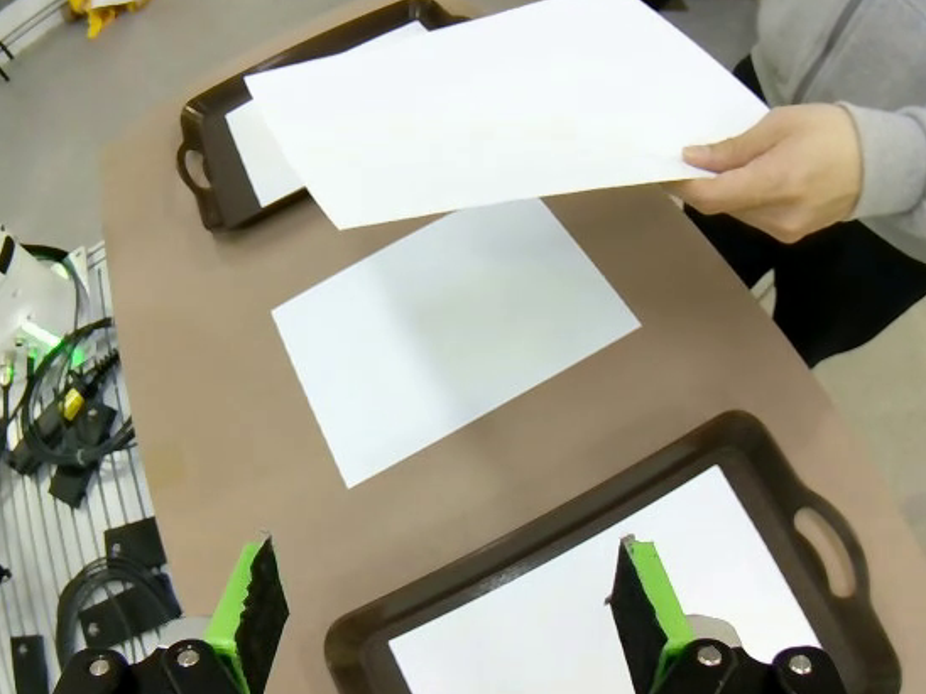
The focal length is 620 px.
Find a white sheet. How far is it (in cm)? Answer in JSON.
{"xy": [463, 314], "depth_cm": 49.9}
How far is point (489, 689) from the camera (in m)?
0.381
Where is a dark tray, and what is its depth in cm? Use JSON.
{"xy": [227, 200], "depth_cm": 60.8}
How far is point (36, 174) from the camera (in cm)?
210.0
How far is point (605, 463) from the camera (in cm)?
42.3
